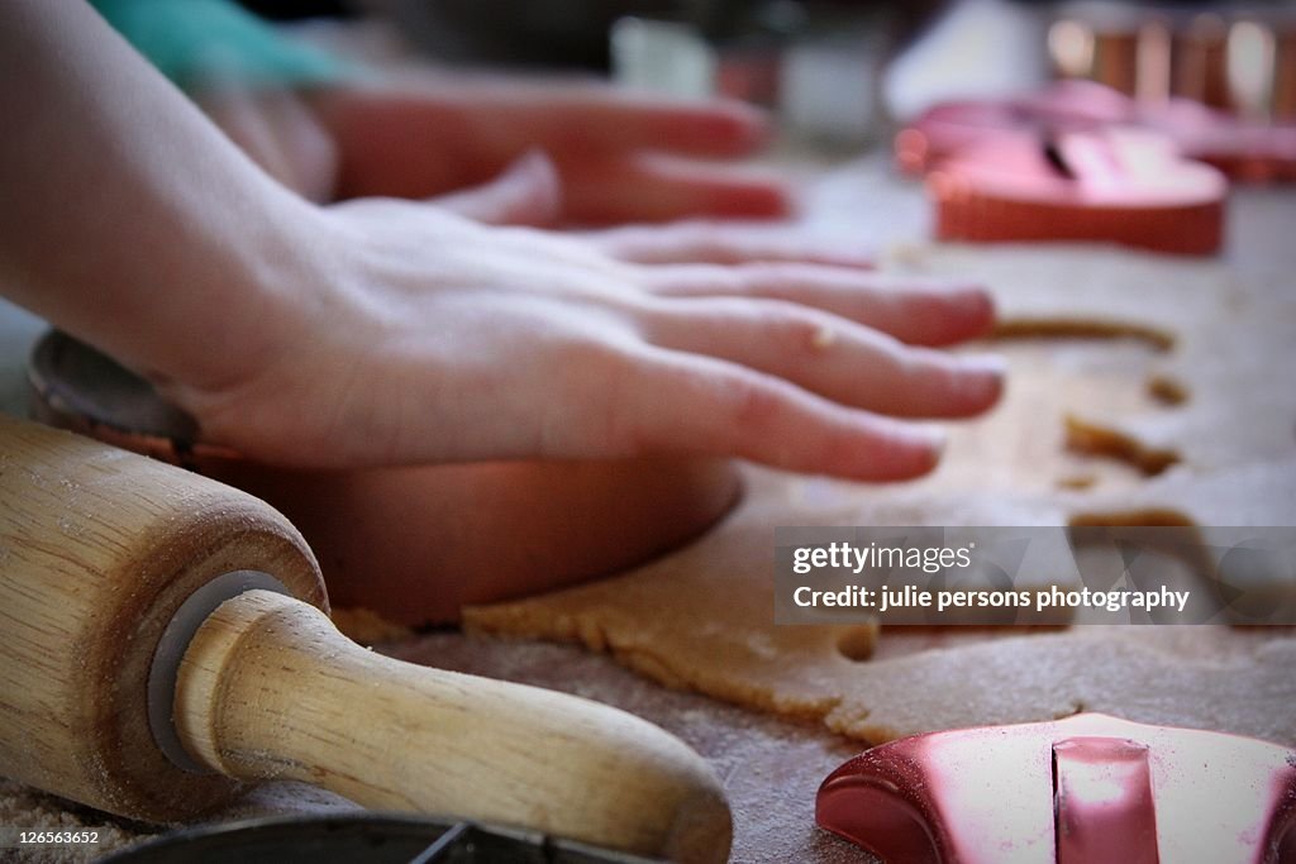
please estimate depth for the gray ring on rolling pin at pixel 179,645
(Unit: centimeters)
Approx. 29.9 centimeters.
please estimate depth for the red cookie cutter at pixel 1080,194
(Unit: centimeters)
Approx. 61.0 centimeters.
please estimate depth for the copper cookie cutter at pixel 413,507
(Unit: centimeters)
Approx. 36.3 centimeters.
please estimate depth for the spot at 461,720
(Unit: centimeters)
Approx. 27.9 centimeters.
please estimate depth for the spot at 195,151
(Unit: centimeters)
Approx. 34.2 centimeters.
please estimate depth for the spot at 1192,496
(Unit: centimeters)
Approx. 40.3 centimeters.
